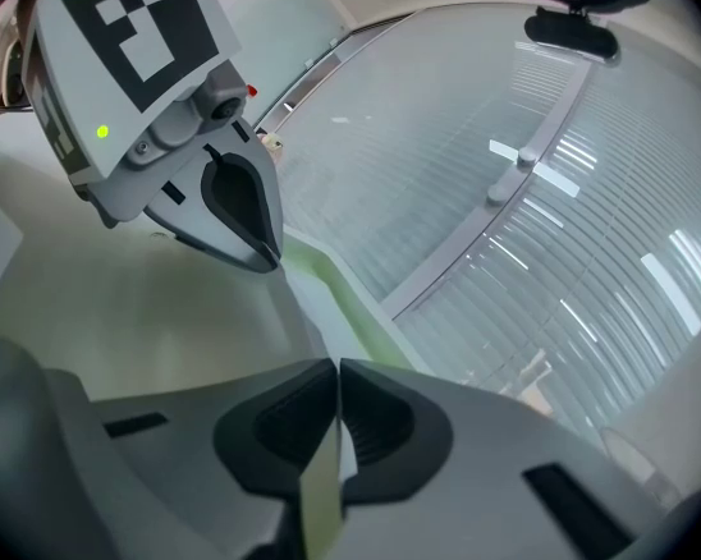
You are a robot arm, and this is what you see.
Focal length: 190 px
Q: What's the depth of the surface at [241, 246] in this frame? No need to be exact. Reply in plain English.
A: Roughly 119 mm from the viewpoint.
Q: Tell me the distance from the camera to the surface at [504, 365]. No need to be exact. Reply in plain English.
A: The camera is 220 mm from the surface at [504, 365].
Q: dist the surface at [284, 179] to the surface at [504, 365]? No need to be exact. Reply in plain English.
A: They're about 809 mm apart.
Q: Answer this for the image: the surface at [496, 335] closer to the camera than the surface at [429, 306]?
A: Yes.
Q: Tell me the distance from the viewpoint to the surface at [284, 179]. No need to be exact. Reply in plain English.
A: Maybe 654 mm.
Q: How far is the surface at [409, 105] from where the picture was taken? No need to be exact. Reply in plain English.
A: Depth: 407 mm.
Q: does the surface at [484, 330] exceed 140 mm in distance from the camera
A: Yes.
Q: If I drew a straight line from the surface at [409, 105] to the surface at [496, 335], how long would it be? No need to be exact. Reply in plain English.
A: The distance is about 582 mm.
